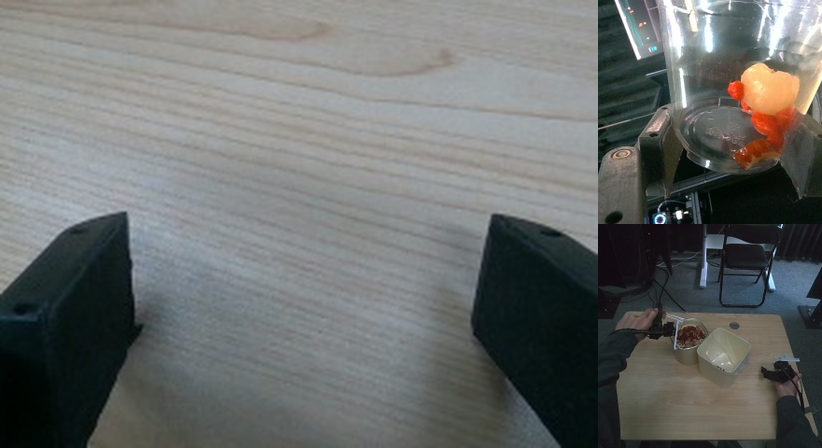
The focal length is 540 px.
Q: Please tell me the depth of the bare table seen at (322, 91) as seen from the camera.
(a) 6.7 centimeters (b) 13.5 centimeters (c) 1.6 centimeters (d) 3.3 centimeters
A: b
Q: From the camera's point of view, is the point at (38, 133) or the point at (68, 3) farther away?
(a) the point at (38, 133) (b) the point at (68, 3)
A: b
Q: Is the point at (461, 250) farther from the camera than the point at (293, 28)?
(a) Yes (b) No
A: b
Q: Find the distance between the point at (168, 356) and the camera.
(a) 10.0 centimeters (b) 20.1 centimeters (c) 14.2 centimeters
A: a
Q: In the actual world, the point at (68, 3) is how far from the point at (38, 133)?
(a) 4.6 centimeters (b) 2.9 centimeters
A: a
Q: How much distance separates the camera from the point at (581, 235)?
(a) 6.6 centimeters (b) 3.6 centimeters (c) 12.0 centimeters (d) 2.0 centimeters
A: c
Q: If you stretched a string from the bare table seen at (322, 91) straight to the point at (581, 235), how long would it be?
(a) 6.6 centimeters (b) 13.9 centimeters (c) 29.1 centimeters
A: a
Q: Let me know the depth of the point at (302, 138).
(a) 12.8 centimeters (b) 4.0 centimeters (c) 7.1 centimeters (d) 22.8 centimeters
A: a
